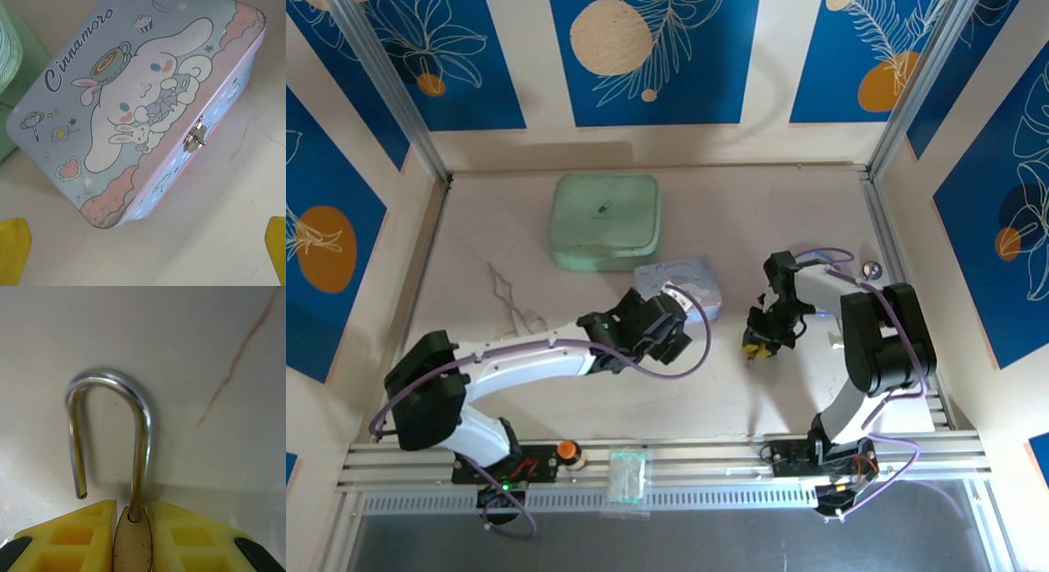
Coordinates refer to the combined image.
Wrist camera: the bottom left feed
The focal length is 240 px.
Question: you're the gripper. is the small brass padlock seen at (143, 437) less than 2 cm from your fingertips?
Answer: no

